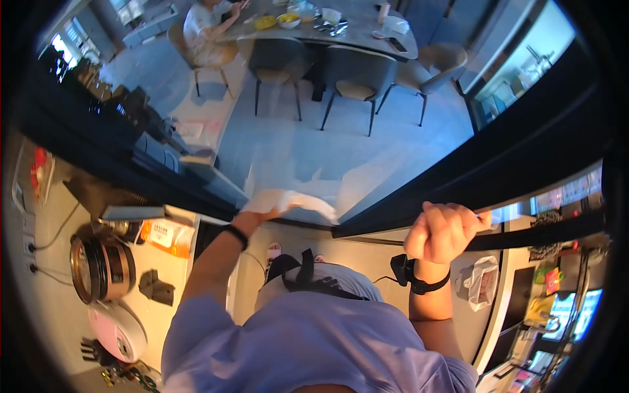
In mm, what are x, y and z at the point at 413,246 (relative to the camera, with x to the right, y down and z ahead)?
(119, 64, 203)

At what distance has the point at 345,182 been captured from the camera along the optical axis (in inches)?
53.85

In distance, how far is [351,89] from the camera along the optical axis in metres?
1.12

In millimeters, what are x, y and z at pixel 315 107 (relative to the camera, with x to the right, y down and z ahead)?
(51, -691, 1584)

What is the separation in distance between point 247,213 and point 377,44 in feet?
3.58

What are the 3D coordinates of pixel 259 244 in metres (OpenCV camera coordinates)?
(-0.320, 0.352, 1.245)

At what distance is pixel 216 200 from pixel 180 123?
441mm

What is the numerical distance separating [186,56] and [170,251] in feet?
5.15

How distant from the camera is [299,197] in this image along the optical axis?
1.554 ft

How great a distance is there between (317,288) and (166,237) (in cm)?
53.6

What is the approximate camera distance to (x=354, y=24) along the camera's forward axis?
88.3cm

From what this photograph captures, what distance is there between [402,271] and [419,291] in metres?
0.05

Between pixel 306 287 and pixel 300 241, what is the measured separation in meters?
0.95

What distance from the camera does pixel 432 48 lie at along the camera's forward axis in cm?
123.7

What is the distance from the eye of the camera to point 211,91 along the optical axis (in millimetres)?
1595

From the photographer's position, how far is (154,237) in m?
0.55

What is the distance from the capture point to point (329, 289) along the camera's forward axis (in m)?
0.36

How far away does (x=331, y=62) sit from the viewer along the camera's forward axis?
3.255ft
